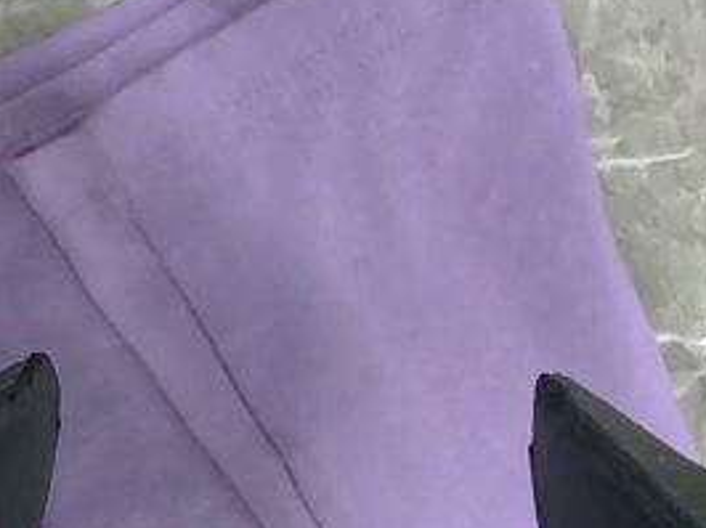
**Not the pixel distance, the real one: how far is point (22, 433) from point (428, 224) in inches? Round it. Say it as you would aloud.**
Four inches.

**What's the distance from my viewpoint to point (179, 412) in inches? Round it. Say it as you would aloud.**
Nine inches.

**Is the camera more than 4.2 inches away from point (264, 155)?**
Yep.

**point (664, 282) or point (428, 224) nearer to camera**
Point (428, 224).

